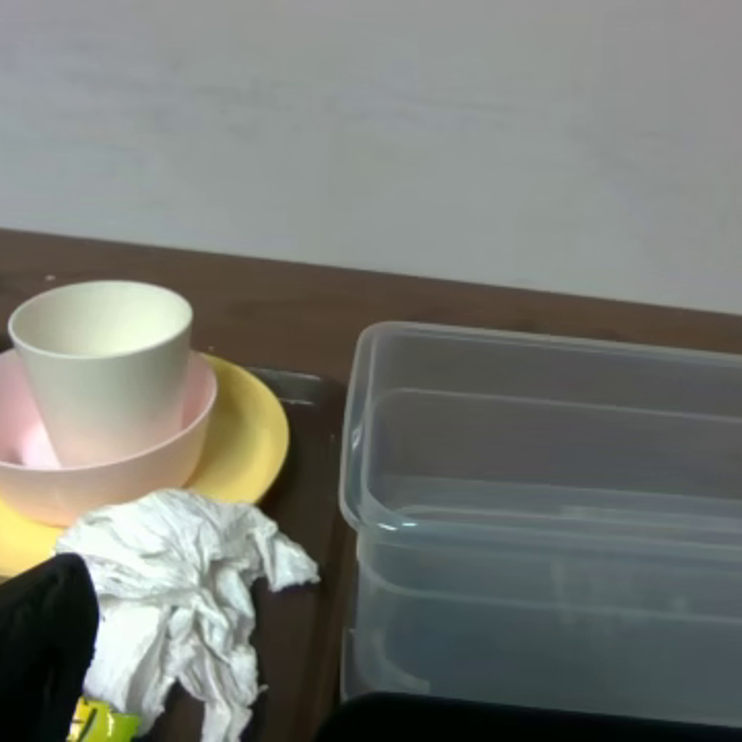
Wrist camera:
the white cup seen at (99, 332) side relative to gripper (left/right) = left
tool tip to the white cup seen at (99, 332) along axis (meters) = 0.222
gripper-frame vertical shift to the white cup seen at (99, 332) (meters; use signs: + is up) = -0.045
